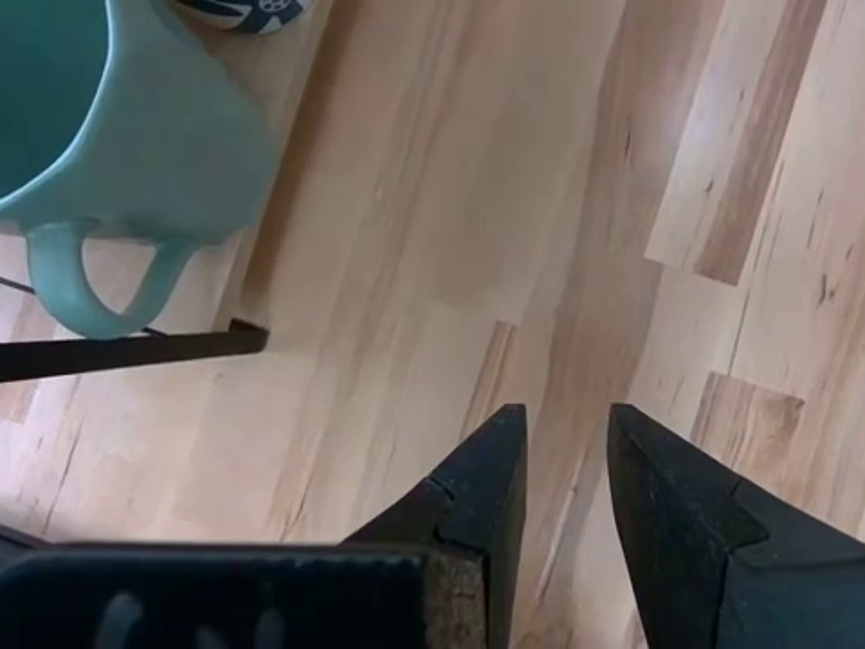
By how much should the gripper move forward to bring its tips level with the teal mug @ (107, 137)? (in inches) 2.2 in
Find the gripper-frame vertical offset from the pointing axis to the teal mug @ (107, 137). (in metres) Up 0.051 m
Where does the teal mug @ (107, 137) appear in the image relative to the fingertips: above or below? Above
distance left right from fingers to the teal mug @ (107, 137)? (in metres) Left 0.114 m
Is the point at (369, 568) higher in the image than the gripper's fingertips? No
